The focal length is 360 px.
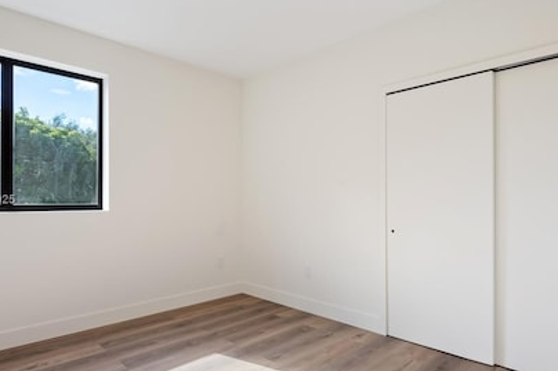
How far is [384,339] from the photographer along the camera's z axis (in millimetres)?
3034

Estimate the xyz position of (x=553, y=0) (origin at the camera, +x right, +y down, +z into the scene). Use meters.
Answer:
(1.78, -1.20, 2.38)

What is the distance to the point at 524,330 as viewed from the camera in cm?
243

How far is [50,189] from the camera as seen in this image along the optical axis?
322cm

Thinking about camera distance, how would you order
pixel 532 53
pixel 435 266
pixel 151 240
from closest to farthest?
pixel 532 53 → pixel 435 266 → pixel 151 240

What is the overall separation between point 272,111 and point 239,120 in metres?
0.57

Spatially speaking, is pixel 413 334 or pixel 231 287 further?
pixel 231 287

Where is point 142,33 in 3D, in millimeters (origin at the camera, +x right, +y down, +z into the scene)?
(-1258, -1399, 3393)

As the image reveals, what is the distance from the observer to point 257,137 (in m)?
4.48

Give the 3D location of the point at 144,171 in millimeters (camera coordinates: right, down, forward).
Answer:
(-1392, -136, 3729)

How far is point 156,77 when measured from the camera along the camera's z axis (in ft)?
12.7

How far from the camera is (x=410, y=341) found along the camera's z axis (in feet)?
9.78

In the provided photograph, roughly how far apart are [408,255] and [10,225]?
3.28m

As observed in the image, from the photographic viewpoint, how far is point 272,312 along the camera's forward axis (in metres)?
3.79

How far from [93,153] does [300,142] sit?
210 centimetres

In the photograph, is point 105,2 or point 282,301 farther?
point 282,301

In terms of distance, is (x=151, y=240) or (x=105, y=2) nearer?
(x=105, y=2)

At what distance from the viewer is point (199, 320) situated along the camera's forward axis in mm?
3517

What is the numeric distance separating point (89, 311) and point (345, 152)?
284 centimetres

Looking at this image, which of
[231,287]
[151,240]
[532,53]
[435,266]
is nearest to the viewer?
[532,53]

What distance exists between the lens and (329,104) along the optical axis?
3710mm

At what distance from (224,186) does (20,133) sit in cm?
211

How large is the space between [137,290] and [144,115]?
1.80 meters
